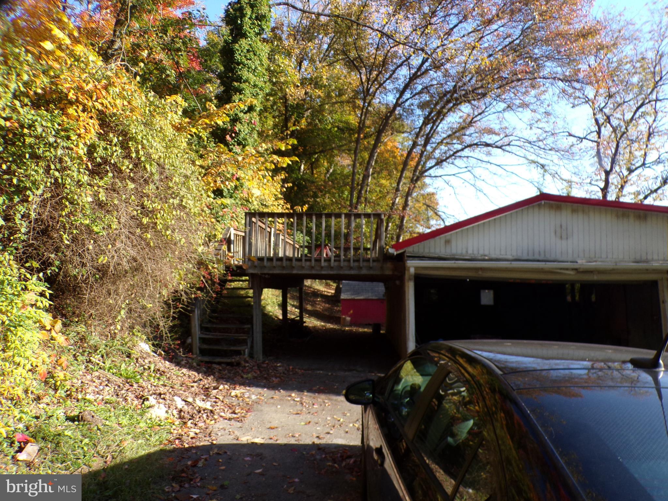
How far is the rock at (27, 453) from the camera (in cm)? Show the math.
Endpoints: (35, 443), (18, 461)
Real size ~ 20.9 cm
Size in pixels = sqrt((35 - 18)**2 + (461 - 443)**2) = 25 px
Focal length ~ 460 px
Distance = focal length * real size / size in pixels = 460 * 20.9 / 25 = 384.6 cm
